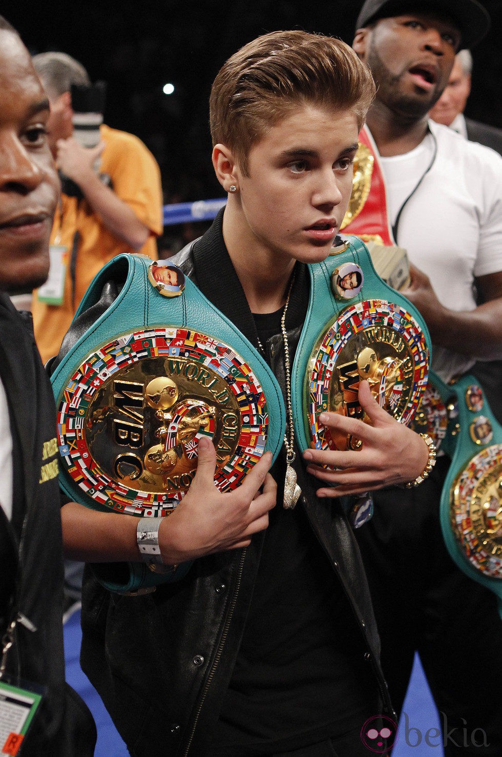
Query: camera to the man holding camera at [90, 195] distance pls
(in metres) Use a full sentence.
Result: From where the picture was taken, the man holding camera at [90, 195] is about 3.13 meters away.
